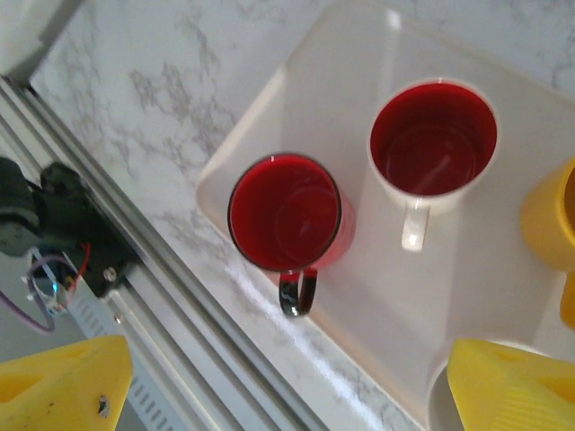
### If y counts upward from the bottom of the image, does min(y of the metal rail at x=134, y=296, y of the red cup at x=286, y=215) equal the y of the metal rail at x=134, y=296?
yes

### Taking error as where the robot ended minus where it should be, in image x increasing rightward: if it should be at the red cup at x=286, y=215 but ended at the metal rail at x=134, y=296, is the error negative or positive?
negative

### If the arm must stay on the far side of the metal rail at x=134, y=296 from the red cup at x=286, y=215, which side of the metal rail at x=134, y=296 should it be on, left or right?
left

